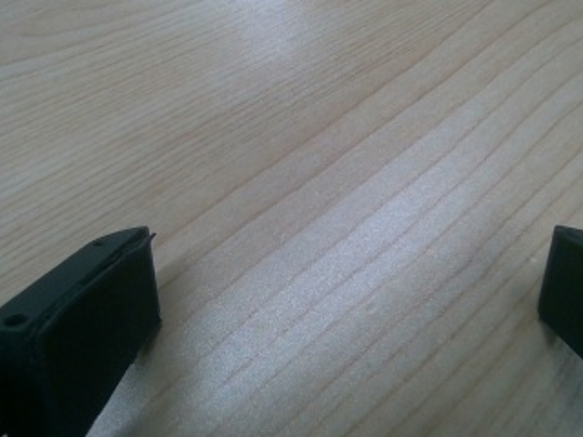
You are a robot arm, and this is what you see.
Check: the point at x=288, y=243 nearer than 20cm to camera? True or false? true
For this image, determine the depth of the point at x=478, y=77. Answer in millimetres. 128mm
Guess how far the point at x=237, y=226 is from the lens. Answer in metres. 0.107m
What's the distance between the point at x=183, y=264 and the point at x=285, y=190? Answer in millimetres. 34mm
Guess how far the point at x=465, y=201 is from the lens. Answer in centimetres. 10.8cm
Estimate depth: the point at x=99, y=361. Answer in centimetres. 6.6cm
